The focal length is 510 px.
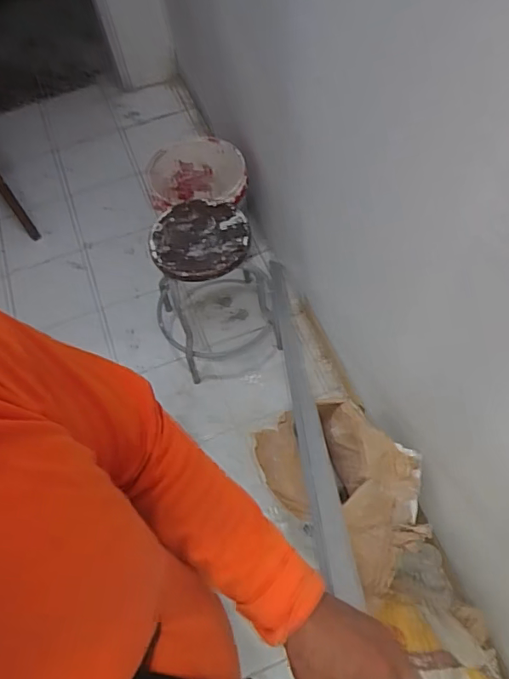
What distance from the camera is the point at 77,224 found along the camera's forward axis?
80.20 inches

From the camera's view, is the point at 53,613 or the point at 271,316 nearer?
the point at 53,613

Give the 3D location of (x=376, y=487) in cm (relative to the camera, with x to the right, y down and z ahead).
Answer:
(26.0, 31.4, 108.2)

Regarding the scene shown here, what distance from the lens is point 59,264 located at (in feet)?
6.455

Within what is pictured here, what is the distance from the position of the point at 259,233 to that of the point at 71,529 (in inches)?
66.33

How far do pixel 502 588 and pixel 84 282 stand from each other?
1.627 metres

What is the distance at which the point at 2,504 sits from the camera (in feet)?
0.776

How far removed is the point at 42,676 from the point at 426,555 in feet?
3.877

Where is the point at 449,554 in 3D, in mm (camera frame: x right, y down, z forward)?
(470, 517, 1223)

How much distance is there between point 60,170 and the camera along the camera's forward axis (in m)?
2.238

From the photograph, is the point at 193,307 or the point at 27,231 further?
the point at 27,231

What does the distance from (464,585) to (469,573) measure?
0.111 feet

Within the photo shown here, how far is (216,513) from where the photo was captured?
443 mm

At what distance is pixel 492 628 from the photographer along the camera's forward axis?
3.764ft

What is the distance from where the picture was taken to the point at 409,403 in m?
1.289

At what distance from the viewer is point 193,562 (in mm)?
438

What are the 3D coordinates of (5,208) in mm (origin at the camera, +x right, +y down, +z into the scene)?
(-998, -524, 2039)

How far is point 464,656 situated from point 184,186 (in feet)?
5.155

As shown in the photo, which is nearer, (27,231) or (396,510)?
(396,510)

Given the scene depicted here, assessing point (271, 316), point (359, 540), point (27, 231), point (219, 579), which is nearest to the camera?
point (219, 579)

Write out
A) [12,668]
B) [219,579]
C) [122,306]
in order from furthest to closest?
[122,306] > [219,579] > [12,668]

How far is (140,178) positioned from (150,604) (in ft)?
6.772

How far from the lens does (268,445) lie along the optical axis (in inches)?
45.69
